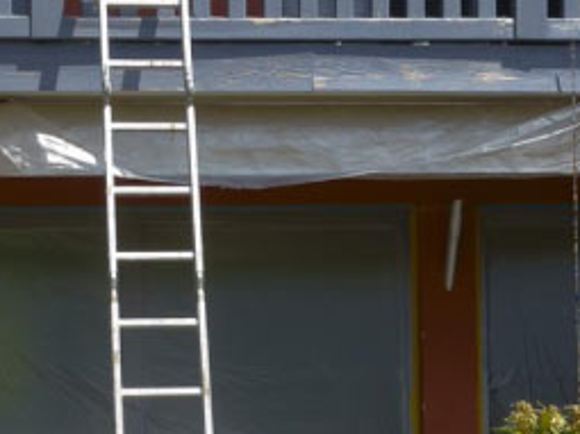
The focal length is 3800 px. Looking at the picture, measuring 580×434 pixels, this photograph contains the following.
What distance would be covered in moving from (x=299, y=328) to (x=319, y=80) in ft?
12.0

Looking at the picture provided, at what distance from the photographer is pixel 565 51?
15.9m

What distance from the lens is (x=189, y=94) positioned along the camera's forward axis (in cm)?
1470

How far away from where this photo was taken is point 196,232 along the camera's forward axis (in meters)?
14.2

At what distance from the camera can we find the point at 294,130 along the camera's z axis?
631 inches

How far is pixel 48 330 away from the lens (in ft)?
61.6

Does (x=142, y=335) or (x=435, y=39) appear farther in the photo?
(x=142, y=335)

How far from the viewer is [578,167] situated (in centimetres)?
1627

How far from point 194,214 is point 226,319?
4704mm

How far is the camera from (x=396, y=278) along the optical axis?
63.0ft

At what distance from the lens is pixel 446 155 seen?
16.1 metres

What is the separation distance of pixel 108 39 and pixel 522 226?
4751mm

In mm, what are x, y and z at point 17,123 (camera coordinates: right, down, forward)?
(-1139, -389, 15838)

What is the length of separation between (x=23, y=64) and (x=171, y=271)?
12.2ft

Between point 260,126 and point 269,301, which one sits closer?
point 260,126

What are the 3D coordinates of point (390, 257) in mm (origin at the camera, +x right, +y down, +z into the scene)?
(506, 207, 19192)

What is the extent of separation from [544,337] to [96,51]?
15.3 feet

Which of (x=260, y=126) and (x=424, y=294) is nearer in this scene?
(x=260, y=126)

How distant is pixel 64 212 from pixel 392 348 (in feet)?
5.94

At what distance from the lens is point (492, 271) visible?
19337mm

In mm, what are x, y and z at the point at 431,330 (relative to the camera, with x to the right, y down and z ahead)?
(706, 569, 19019)
